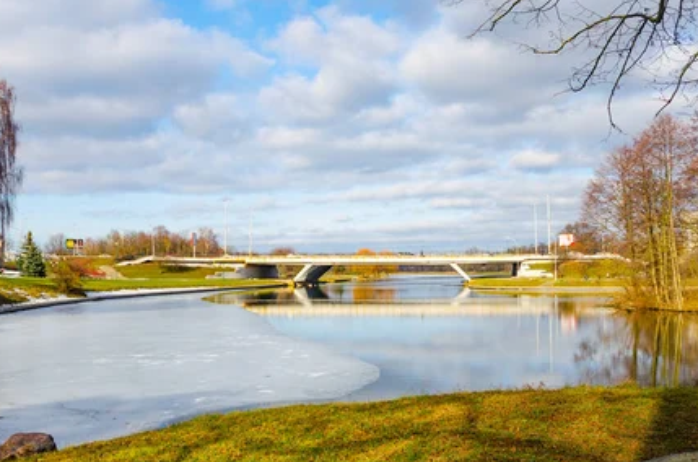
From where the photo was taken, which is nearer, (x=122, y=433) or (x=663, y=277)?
(x=122, y=433)

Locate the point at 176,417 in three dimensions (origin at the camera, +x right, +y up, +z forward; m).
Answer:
(-2.61, -2.81, 9.47)

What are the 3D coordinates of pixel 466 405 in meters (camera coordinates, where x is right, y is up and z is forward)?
(1.55, -2.34, 8.64)

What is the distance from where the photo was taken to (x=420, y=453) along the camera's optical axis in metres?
6.13

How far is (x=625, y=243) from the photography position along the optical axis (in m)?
34.4

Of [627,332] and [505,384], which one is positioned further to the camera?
[627,332]

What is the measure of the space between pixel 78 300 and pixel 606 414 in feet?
135

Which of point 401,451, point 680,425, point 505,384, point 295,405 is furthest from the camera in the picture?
point 505,384

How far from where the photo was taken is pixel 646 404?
8.82m

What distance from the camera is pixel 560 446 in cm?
657

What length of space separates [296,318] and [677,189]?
64.9 feet

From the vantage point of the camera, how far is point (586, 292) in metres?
54.5

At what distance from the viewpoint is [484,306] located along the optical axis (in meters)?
40.4

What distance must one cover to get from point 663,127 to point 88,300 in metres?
37.7

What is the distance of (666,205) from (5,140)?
36.1 metres

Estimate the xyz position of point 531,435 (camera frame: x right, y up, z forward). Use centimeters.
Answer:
(194, -219, 699)

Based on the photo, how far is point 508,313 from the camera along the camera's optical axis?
112 feet

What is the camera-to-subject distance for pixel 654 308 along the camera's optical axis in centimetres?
3458

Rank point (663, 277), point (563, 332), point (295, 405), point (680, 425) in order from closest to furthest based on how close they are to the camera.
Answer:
point (680, 425) → point (295, 405) → point (563, 332) → point (663, 277)

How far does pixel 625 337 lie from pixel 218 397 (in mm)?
17147

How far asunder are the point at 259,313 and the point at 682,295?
72.2 feet

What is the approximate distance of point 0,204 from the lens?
117ft

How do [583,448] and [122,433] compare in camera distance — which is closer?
[583,448]
